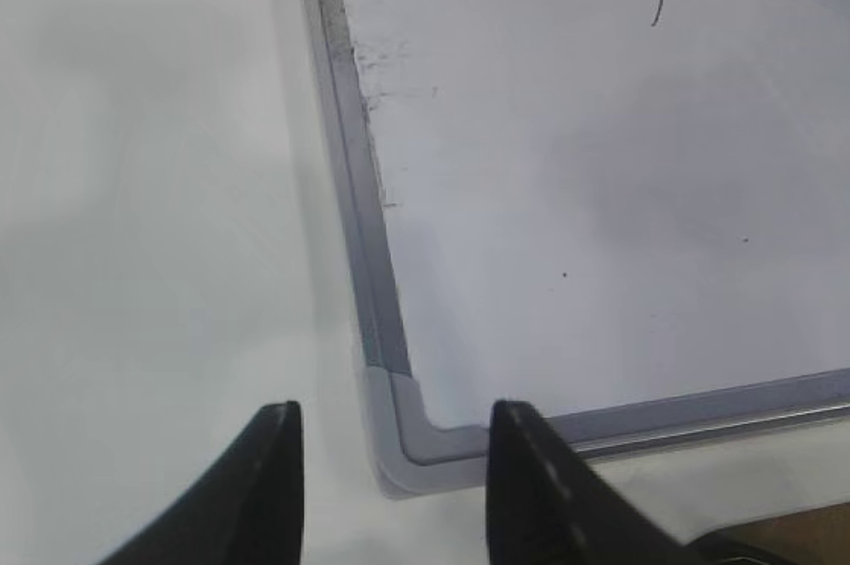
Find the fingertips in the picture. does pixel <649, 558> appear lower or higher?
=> lower
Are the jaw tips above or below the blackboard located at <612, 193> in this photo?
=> below
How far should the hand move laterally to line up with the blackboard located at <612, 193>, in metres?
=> 0.092 metres to the right
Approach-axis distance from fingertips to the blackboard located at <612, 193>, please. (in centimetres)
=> 20.1 centimetres
